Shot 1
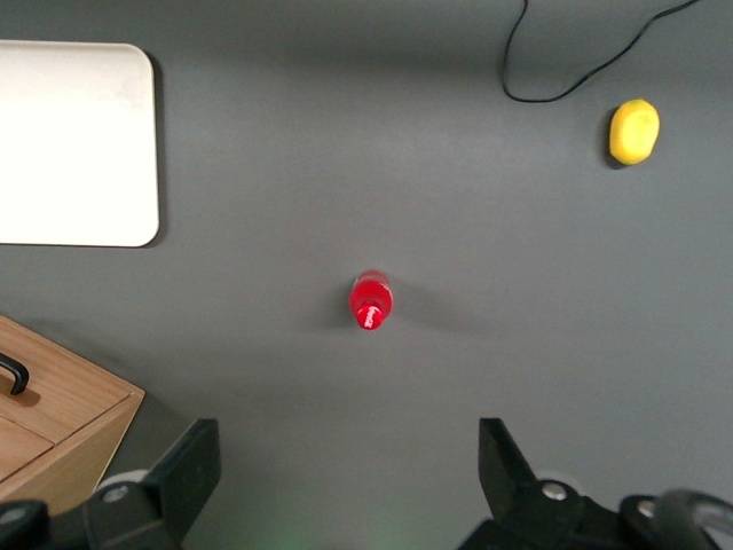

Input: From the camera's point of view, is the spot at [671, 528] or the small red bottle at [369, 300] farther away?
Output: the small red bottle at [369, 300]
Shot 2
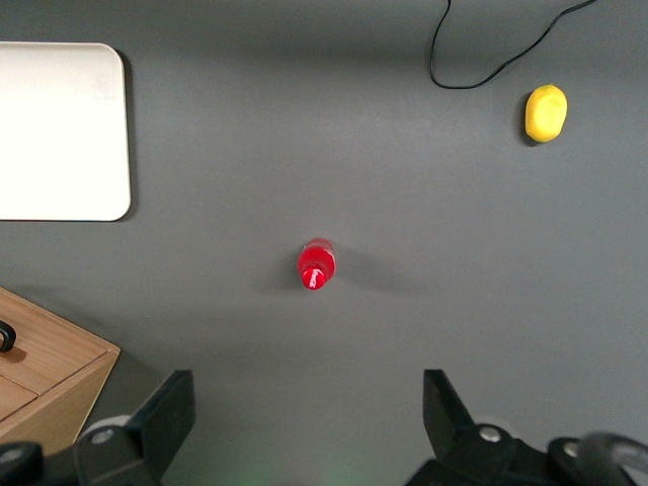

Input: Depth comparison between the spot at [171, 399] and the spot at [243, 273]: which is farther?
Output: the spot at [243, 273]
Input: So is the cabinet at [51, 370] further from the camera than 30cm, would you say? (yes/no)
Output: yes
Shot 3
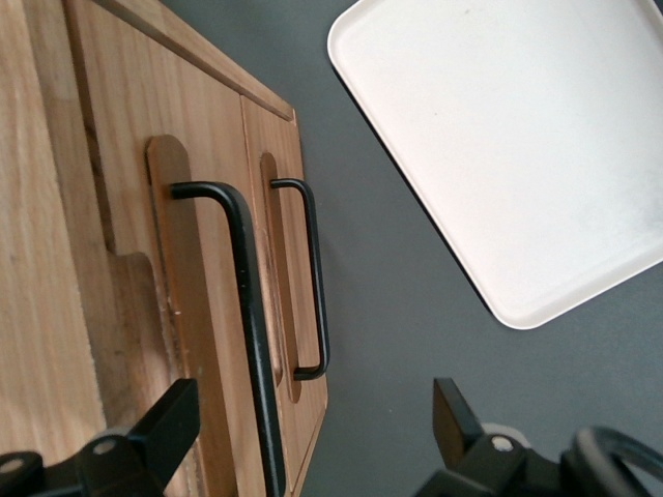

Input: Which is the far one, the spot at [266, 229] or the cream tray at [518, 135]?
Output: the cream tray at [518, 135]
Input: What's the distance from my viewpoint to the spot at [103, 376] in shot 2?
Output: ~63.8cm
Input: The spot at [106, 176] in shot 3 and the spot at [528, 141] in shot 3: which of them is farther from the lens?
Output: the spot at [528, 141] in shot 3
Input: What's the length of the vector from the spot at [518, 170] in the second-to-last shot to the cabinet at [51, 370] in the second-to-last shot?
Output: ~76.0cm
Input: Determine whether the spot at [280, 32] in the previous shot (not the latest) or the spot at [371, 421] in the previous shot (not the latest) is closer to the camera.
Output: the spot at [280, 32] in the previous shot (not the latest)
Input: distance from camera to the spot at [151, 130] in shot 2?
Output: ~60.9cm
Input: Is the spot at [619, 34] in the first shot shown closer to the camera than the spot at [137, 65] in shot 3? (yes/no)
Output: no
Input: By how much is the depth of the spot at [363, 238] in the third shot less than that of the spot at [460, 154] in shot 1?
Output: 16.9cm
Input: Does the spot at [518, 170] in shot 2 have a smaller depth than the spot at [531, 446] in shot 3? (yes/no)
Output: no
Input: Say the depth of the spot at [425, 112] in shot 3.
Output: ~40.8cm
